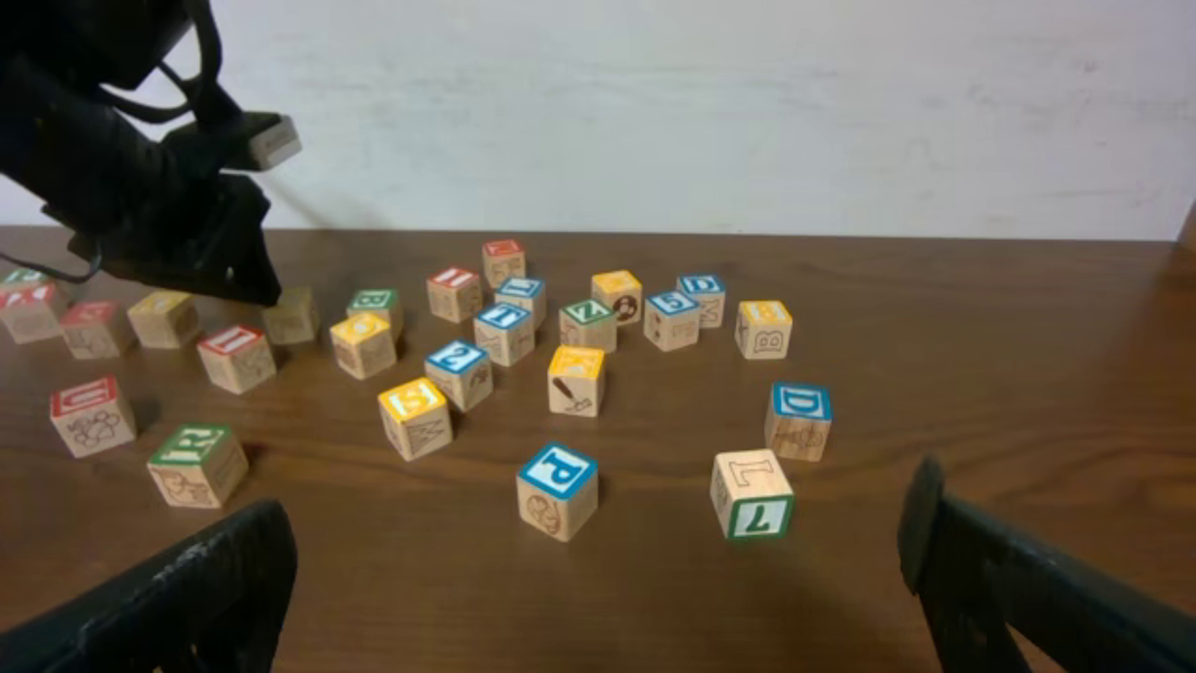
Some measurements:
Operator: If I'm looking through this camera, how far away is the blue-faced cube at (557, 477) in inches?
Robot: 11.3
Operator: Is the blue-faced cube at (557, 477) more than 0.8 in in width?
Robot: yes
